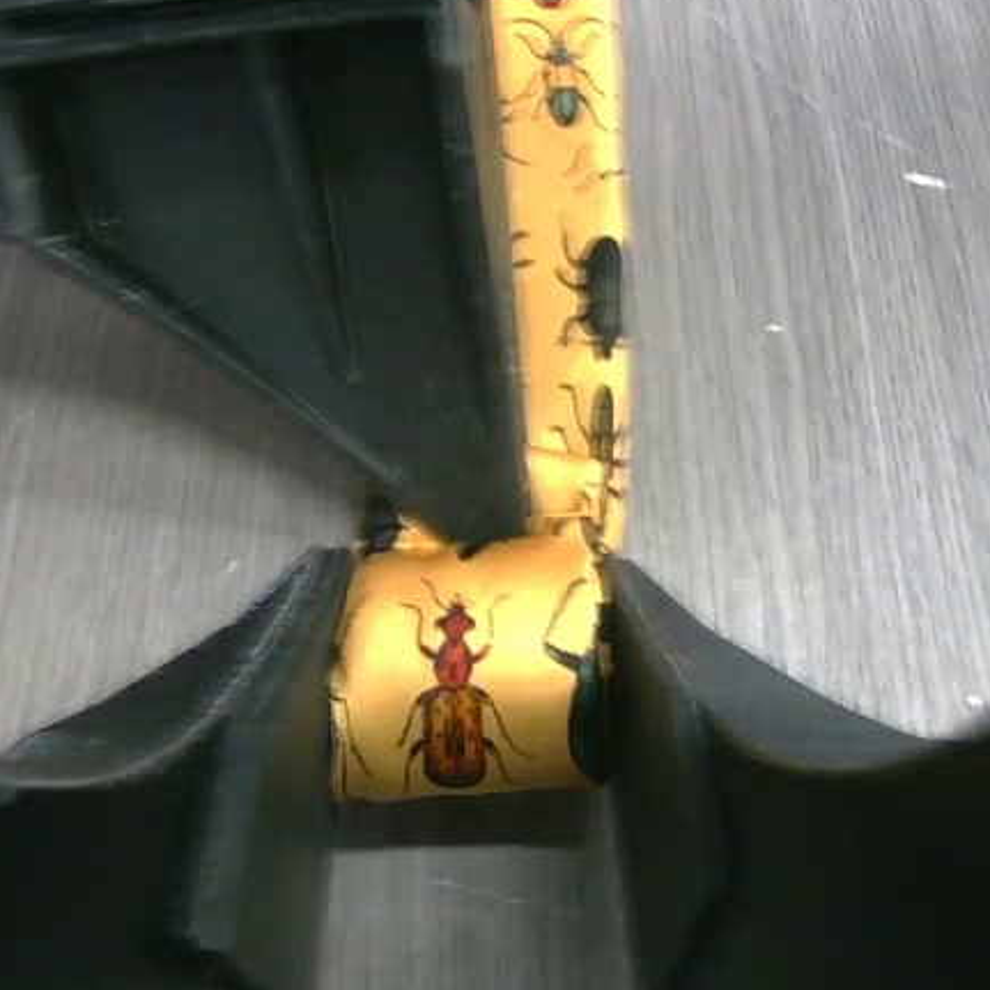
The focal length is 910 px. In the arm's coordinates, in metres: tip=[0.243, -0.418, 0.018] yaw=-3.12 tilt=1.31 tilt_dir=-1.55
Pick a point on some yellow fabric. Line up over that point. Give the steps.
Yellow fabric: at (476, 726)
Where the gripper would land: (475, 577)
Gap right in the picture ≈ 0.000 m
Gap up in the picture ≈ -0.027 m
Picture right, in the arm's axes = (cos(yaw), sin(yaw)) = (cos(-3.12), sin(-3.12)) = (-1.000, -0.022)
Picture up, in the arm's axes = (-sin(yaw), cos(yaw)) = (0.022, -1.000)
Move = gap right · picture right + gap up · picture up = 0.000 · (-1.000, -0.022) + (-0.027) · (0.022, -1.000) = (-0.001, 0.027) m
New position = tip + move = (0.243, -0.418) + (-0.001, 0.027) = (0.242, -0.391) m
Length of the move = √((-0.001)² + 0.027²) = 0.027 m
Lined up already (within 0.02 m)? 0.027 ≥ 0.02, so no
